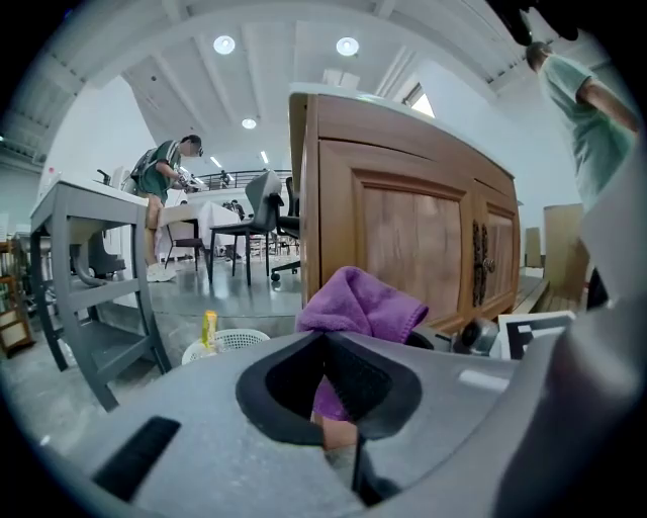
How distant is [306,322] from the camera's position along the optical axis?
0.320 ft

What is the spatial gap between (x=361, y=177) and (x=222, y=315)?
621mm

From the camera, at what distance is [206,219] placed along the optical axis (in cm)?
102.0

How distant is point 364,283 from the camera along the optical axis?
0.125 m

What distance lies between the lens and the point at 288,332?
49.6cm

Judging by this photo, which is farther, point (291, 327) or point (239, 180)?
point (239, 180)

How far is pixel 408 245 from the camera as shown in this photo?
0.173 m

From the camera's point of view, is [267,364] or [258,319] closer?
[267,364]

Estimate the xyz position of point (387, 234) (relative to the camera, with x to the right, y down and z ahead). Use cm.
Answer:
(7.4, -2.5, 16.8)

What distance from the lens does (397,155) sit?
158 mm

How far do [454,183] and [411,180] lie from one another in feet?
0.291

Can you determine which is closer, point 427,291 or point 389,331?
point 389,331

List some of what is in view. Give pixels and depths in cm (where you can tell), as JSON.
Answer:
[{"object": "person", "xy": [163, 171]}, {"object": "cloth", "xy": [363, 303], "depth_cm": 11.7}, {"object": "cabinet", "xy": [404, 234], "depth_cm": 17.2}]

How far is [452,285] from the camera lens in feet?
0.620

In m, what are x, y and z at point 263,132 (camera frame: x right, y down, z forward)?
(-2.173, -4.461, 4.389)

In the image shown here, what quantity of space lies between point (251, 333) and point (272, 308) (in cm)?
13.8

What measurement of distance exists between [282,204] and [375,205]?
1077 millimetres

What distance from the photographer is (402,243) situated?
0.562 feet
